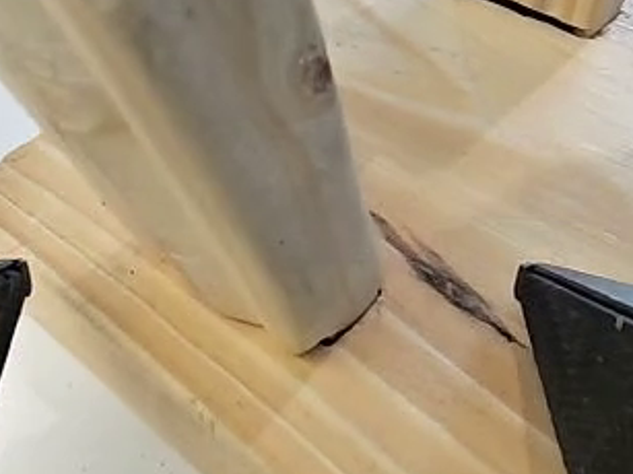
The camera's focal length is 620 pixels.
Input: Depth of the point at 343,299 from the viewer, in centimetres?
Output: ~9.9 centimetres
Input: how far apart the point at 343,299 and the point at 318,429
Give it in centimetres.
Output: ~2.0 centimetres
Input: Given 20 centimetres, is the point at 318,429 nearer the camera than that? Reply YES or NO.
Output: YES
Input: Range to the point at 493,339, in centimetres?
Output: ~10.6 centimetres
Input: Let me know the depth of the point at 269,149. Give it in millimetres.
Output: ~71 millimetres
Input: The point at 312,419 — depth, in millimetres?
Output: ~97 millimetres
